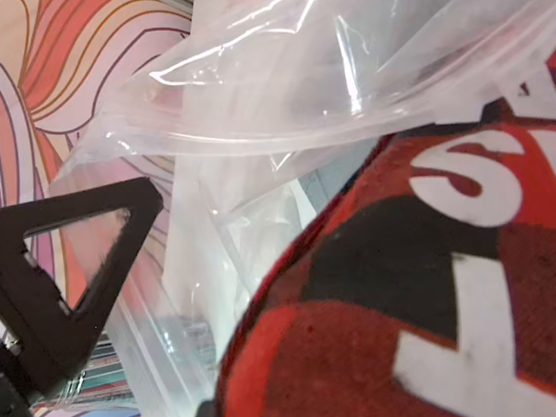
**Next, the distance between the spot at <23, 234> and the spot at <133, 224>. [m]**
0.044

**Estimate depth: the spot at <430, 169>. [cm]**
11.7

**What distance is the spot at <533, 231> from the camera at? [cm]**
10.0

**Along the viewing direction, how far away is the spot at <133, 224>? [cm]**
21.6

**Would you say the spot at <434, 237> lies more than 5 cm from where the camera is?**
Yes.

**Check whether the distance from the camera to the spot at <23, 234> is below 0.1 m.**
No.

